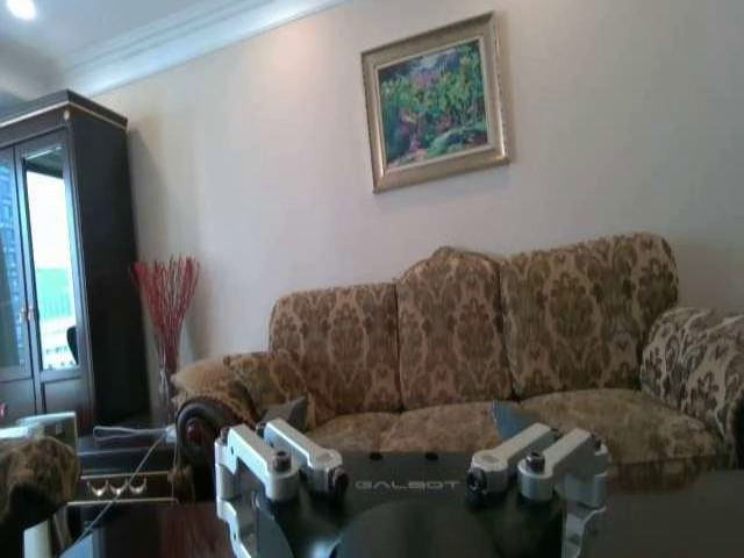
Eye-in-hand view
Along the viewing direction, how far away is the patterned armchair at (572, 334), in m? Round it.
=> 1.7 metres or so.
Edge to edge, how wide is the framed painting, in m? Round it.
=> I'd say 0.8 metres.
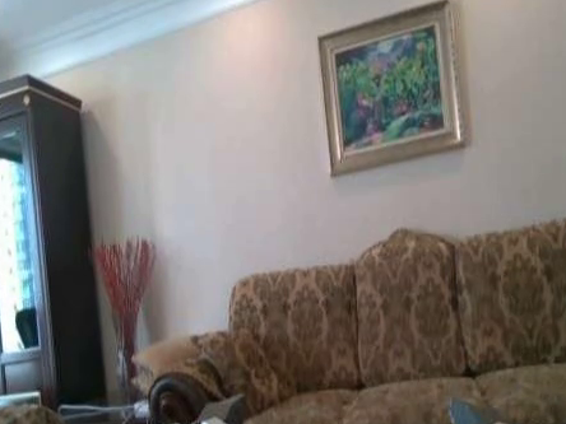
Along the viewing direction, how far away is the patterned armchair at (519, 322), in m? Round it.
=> 2.0 metres or so.
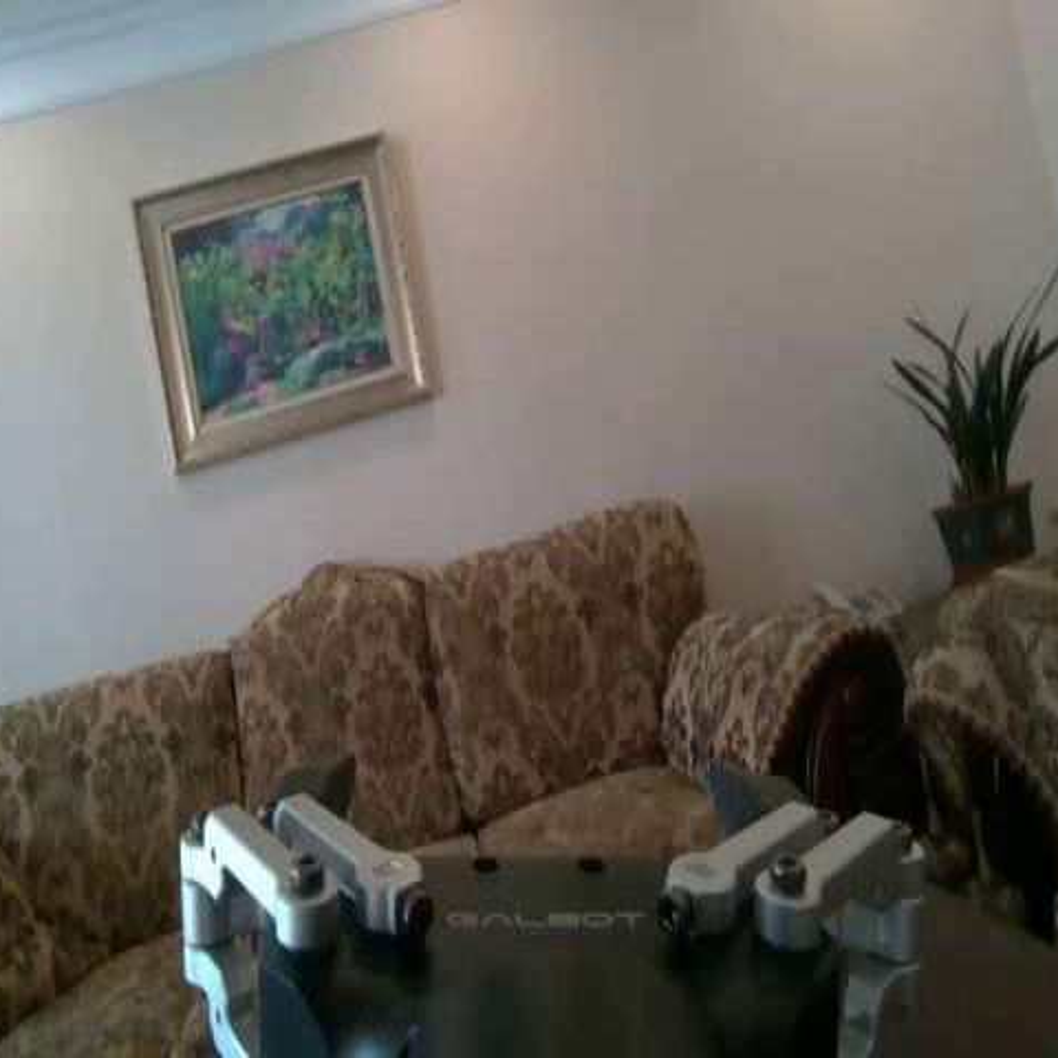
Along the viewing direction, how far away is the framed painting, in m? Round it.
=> 2.2 metres or so.
